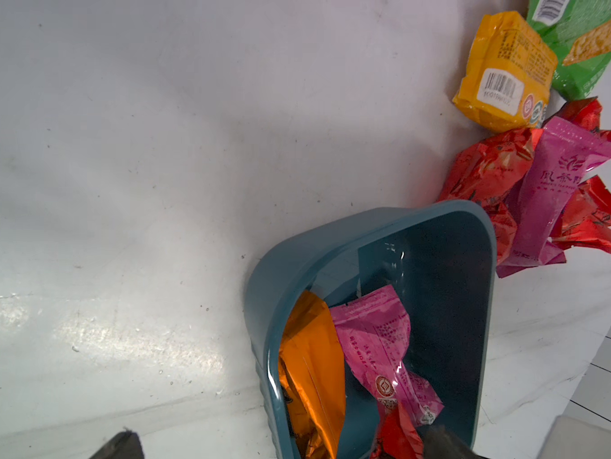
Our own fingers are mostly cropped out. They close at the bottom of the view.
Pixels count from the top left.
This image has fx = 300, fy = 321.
The fingertips would come level with the white barcode label at 499,92 after a forward move of 6.7 in.
Getting the TCP in line with the white barcode label at 499,92 takes 6.2 in right and 3.8 in up.
Along its own axes, the gripper should go toward the green snack packet at 583,28 by 9.0 in right and 5.3 in up.
The depth of the green snack packet at 583,28 is 8.5 in.
